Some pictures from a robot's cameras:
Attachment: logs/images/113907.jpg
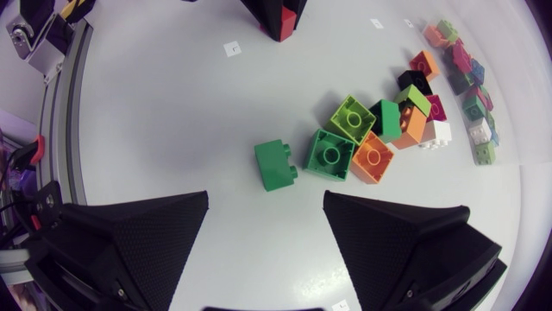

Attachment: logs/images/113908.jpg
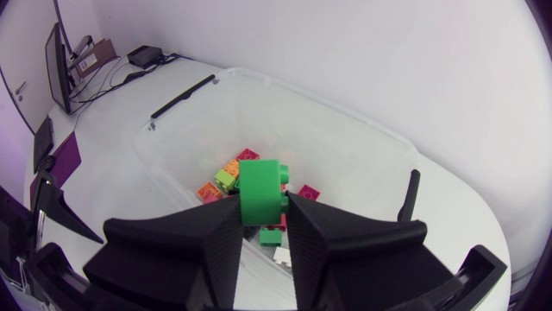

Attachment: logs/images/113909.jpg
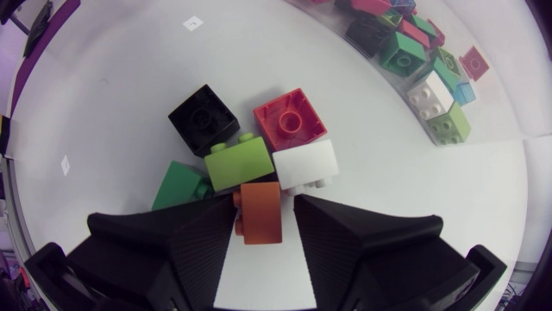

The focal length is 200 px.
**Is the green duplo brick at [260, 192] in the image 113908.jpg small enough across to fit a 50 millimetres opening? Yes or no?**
Yes

